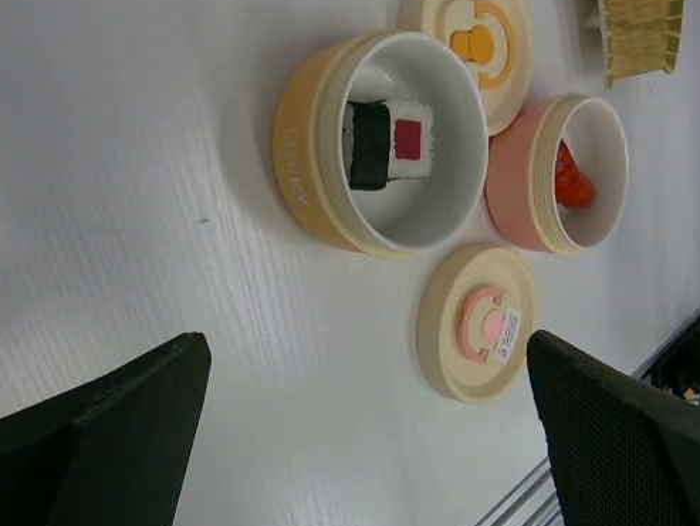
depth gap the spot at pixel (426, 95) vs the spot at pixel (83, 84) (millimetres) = 87
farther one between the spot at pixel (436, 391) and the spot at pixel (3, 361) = spot at pixel (436, 391)
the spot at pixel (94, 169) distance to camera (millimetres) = 235
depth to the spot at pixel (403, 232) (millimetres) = 313
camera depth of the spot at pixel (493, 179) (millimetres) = 392
